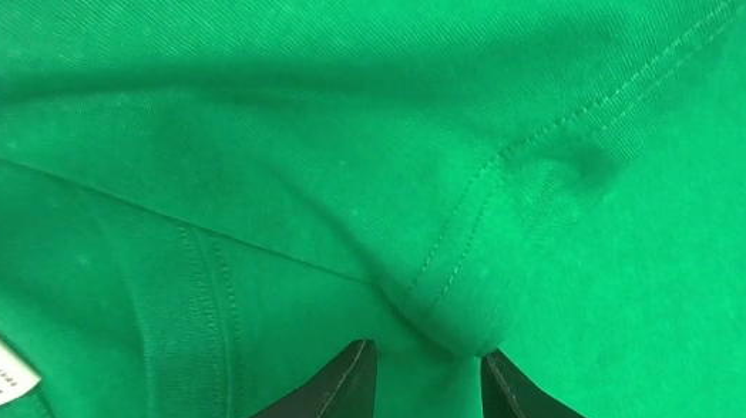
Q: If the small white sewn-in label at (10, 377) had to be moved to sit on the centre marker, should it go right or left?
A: Right.
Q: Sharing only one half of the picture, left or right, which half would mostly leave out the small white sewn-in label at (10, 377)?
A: Right.
